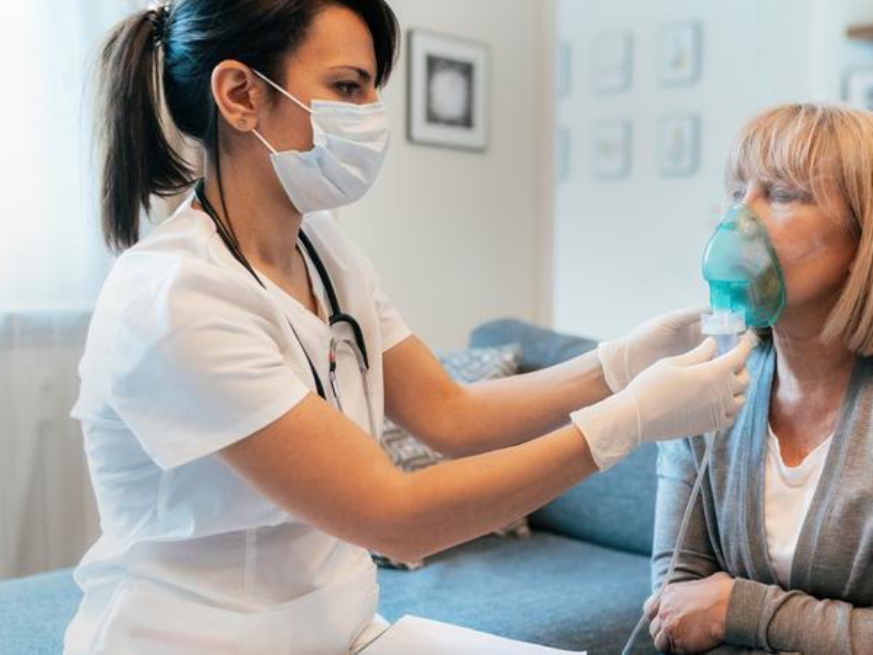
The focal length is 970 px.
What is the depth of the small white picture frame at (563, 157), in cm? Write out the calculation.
Edge pixels: (562, 126), (562, 181)
True span ≈ 33.7 cm
Apparent span = 181 − 126 = 55 px
Depth = focal length × true span ÷ apparent span = 970 × 33.7 ÷ 55 = 594.3 cm
